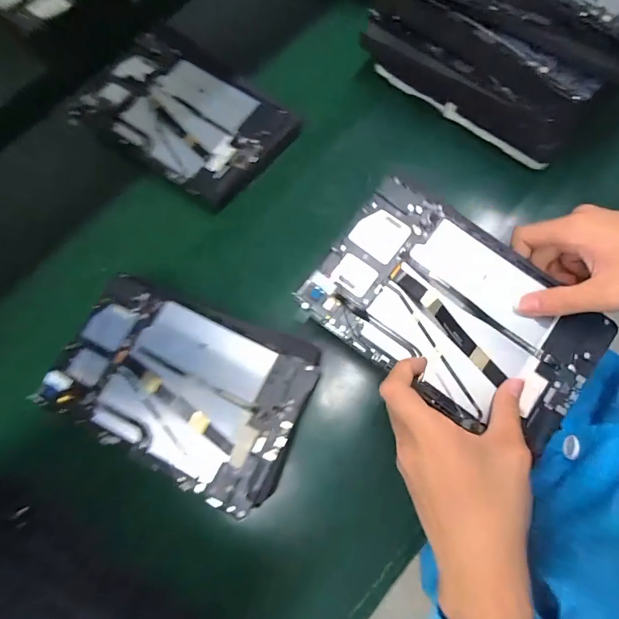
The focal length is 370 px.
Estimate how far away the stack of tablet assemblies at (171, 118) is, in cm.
45.5
